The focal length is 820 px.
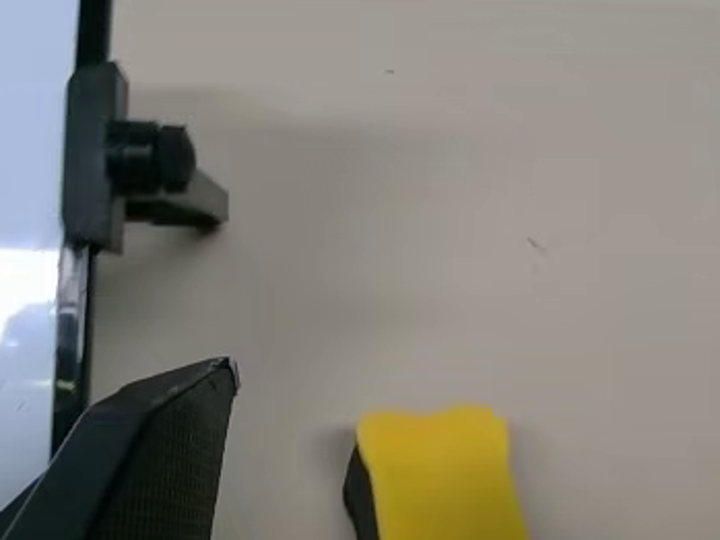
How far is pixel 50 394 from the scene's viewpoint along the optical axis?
146 millimetres

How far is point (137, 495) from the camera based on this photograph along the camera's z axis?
0.234 ft

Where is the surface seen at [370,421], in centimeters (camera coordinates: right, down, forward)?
(0.3, 3.3, 17.9)

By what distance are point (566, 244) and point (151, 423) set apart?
0.203m

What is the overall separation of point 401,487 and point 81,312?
0.236ft

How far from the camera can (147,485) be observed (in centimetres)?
7.4

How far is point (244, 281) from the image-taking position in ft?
0.778

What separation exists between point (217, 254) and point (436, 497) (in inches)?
4.30

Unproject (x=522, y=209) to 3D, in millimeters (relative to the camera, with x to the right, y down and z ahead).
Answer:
(55, -20, 271)

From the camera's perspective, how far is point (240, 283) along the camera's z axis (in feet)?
0.775

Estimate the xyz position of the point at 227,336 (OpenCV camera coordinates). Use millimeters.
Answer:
(-35, 18, 221)

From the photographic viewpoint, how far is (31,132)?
0.159 metres

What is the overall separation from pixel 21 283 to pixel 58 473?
90mm

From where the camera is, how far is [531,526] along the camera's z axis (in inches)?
7.27

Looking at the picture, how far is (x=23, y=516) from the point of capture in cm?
6.4

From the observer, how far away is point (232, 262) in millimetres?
243
